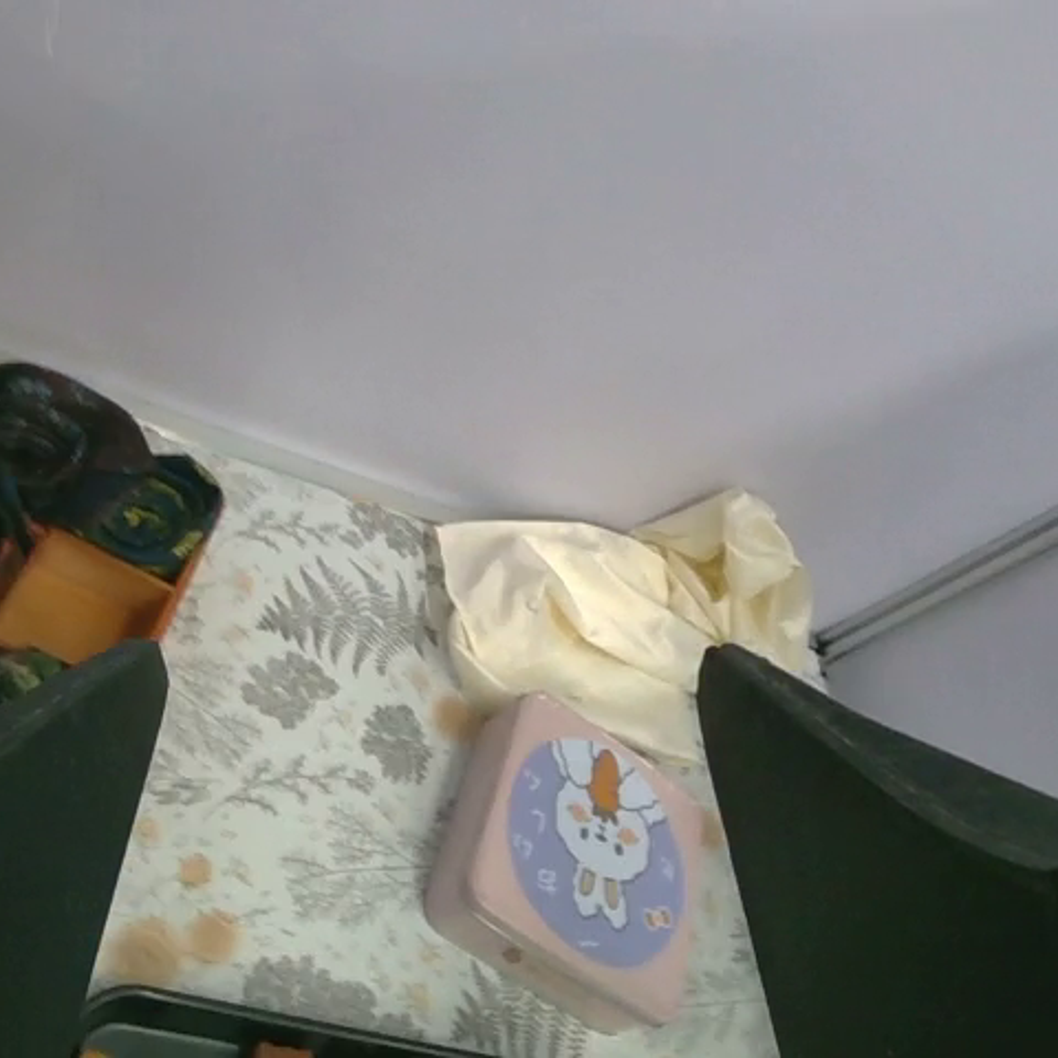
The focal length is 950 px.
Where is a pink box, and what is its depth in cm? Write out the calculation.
Pixel: (560, 893)
Endpoints: (460, 794), (689, 934)
Size in the image = sqrt((689 - 460)^2 + (934 - 794)^2) = 268 px
Real size ≈ 19.5 cm
Depth = focal length * real size / size in the image = 950 * 19.5 / 268 = 69.1 cm
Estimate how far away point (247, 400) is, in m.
0.744
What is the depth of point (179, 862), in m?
0.560
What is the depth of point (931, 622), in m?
1.041
